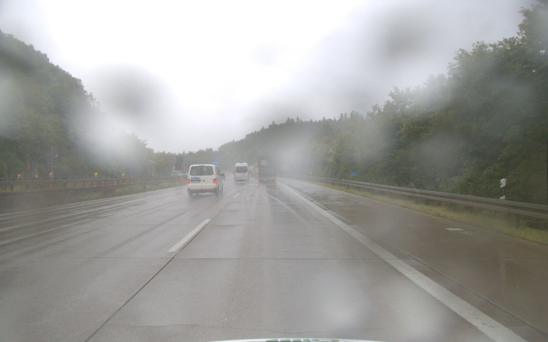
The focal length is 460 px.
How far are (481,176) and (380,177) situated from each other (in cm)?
1954

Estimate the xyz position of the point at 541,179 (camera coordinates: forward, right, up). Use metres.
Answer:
(17.05, 9.72, -0.39)

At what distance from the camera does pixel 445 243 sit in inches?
397

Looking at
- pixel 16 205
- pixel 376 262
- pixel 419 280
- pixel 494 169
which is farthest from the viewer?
pixel 494 169

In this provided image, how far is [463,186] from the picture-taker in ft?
75.0

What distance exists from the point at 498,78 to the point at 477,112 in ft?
6.08

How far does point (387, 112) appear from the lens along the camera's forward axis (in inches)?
1593

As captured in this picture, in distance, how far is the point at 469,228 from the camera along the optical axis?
1289 cm

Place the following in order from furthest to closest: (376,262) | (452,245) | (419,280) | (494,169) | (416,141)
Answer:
1. (416,141)
2. (494,169)
3. (452,245)
4. (376,262)
5. (419,280)

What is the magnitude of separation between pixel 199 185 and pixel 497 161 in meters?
16.3

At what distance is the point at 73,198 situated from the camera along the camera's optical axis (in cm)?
2500

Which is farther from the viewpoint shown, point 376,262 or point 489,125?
point 489,125

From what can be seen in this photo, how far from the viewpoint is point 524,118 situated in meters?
19.8

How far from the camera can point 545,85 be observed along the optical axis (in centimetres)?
1667

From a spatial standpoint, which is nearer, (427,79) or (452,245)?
(452,245)

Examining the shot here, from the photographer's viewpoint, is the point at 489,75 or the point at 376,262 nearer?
the point at 376,262

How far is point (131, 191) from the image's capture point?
3543cm

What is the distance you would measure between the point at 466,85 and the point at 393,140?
1405 cm

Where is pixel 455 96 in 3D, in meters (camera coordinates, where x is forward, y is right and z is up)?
(23.95, 9.23, 3.56)

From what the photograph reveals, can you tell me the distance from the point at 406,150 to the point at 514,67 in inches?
616

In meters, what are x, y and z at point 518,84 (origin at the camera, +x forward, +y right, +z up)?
(18.97, 9.88, 3.28)

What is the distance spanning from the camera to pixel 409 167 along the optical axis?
34990 mm

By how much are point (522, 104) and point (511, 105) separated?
0.54 metres
